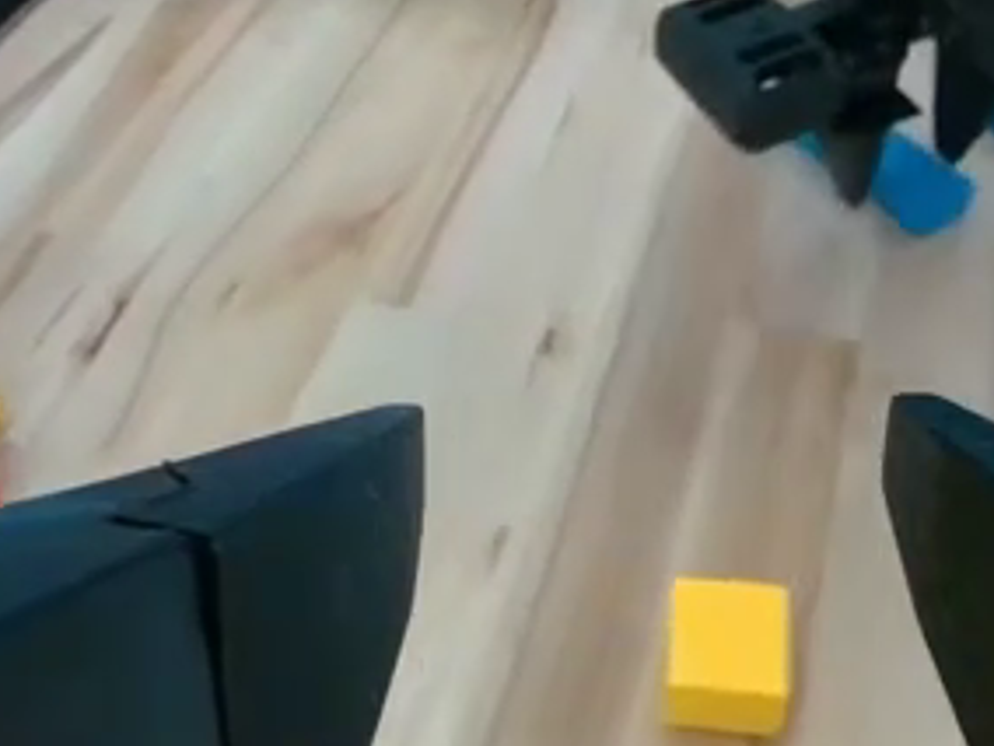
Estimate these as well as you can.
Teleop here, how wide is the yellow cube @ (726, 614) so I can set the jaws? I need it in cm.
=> 3.0
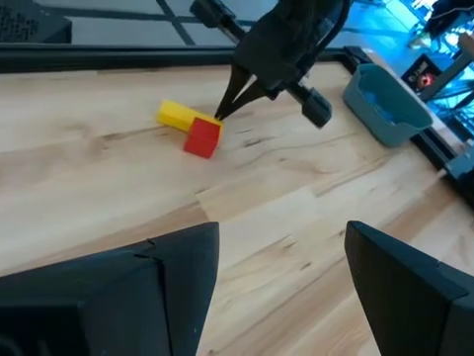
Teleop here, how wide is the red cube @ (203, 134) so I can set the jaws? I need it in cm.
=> 3.4
